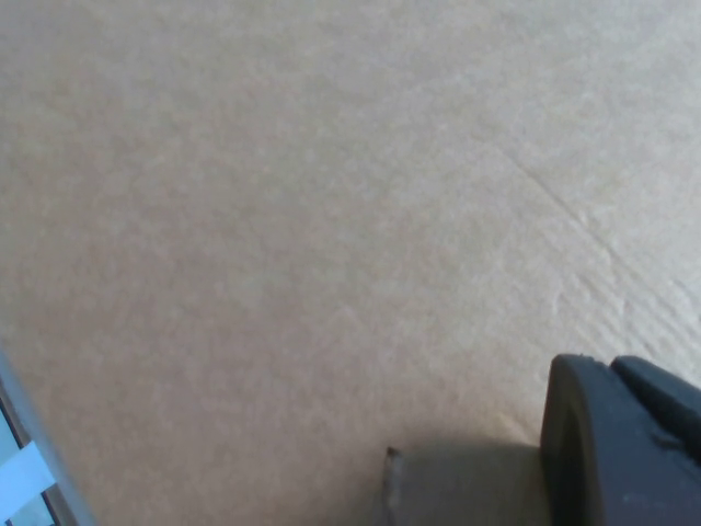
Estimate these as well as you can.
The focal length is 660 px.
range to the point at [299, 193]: 15.7 centimeters
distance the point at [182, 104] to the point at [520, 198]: 8.8 centimeters
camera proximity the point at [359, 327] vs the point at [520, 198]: the point at [359, 327]
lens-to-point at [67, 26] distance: 17.9 centimeters
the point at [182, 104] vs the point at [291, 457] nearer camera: the point at [291, 457]
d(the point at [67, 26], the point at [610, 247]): 15.1 centimeters
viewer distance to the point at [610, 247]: 15.7 centimeters
